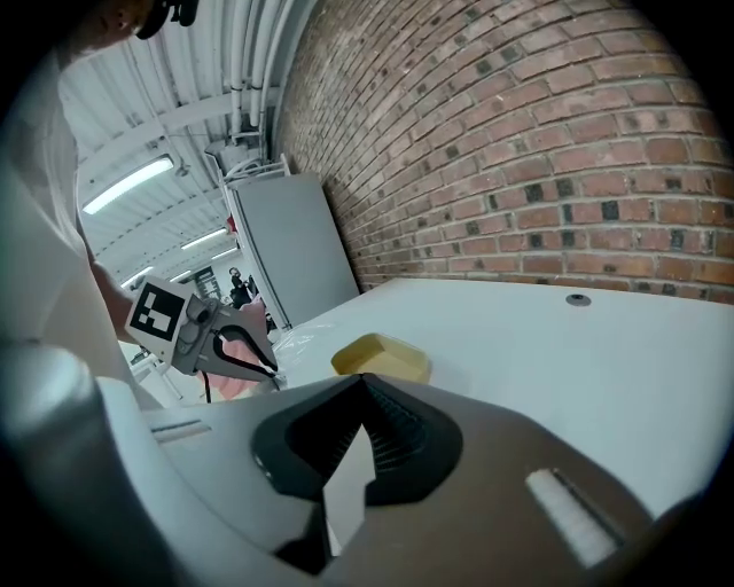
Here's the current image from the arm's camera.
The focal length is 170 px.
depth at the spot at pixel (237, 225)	75.2 cm
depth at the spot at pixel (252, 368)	19.3 cm
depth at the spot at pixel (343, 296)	109.9 cm
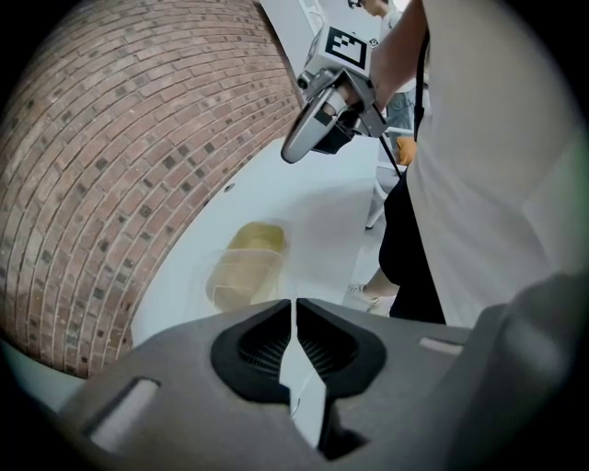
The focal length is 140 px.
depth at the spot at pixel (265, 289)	21.9 cm
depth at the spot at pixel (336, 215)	27.4 cm
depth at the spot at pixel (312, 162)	43.4 cm
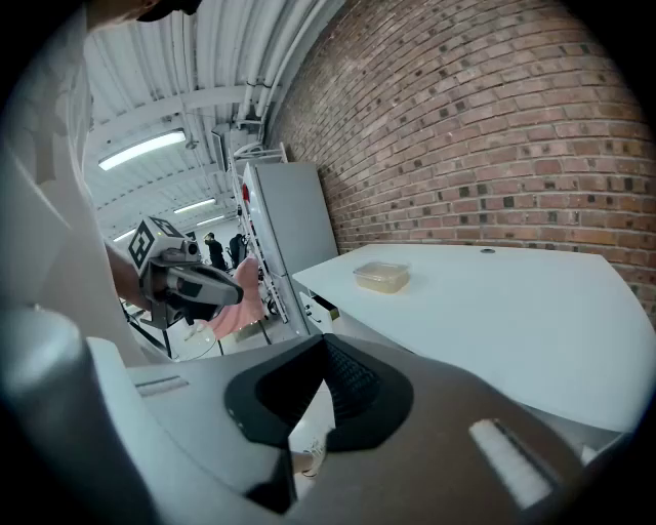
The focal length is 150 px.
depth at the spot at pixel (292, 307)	116.7 cm
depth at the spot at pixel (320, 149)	113.7 cm
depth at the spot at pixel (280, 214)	105.4 cm
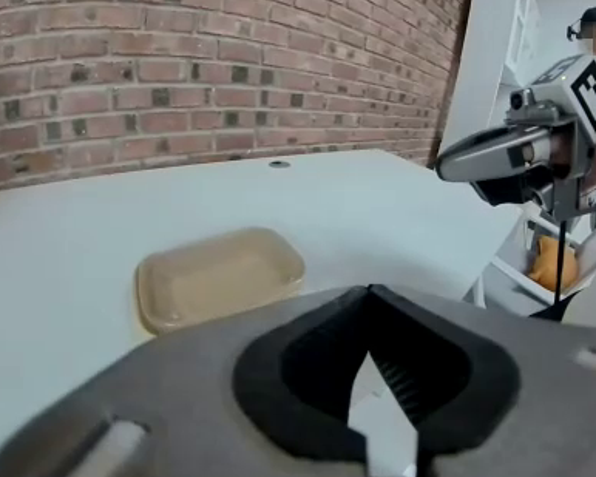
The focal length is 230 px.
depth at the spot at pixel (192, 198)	45.0 cm
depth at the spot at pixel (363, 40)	57.2 cm
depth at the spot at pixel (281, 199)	47.3 cm
